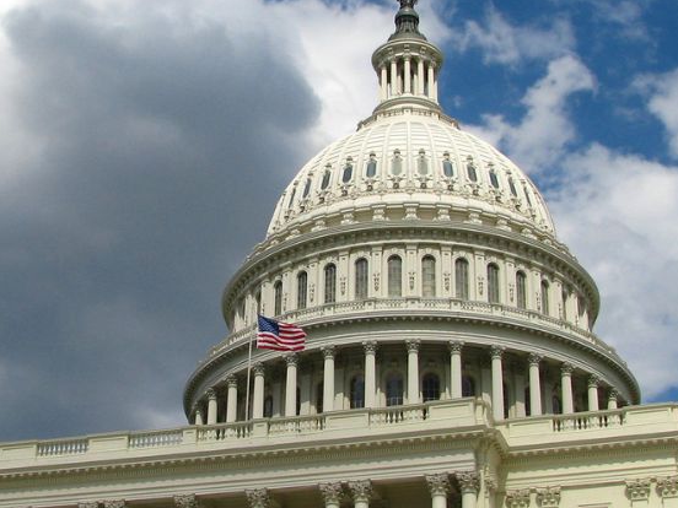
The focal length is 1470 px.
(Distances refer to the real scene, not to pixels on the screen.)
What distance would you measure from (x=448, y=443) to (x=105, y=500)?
15546mm

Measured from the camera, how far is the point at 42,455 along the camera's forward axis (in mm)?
66295

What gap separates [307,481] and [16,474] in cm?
1387

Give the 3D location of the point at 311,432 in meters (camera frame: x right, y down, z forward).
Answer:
(-1.18, 7.61, 62.44)

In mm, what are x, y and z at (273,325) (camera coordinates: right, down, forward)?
(-3298, 3616, 73645)

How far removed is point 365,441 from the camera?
60.4 metres

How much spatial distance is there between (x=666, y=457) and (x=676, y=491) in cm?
152

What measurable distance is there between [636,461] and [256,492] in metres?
15.6

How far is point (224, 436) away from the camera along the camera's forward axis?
64419 mm

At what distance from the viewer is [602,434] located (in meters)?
61.3

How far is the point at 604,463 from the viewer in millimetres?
61193

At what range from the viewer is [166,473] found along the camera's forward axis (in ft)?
208

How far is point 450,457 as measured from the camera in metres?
59.6

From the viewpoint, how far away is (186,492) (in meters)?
62.5

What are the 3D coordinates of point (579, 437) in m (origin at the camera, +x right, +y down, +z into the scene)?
(9.88, 7.60, 61.49)

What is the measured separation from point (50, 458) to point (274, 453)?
36.5ft

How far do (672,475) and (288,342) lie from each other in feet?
70.5

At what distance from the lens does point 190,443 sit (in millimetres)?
63987
